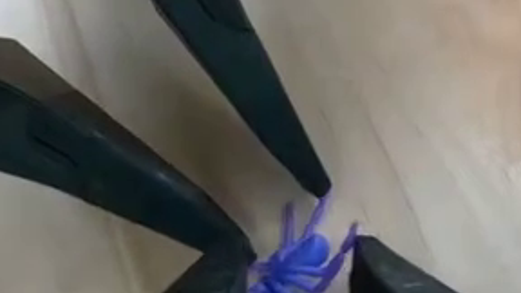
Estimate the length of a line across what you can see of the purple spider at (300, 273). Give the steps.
Real span ≈ 1.3 cm
Endpoints: (270, 257), (326, 287)
Span in the image = sqrt((326 - 270)^2 + (287 - 257)^2) = 64 px
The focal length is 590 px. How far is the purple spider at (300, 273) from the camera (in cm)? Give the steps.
Depth = focal length * real span / span in the image = 590 * 1.3 / 64 = 12.0 cm
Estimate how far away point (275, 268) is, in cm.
12.1
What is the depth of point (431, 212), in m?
0.115
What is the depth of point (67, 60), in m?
0.167
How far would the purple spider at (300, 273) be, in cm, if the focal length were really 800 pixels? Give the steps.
Depth = focal length * real span / span in the image = 800 * 1.3 / 64 = 16.2 cm
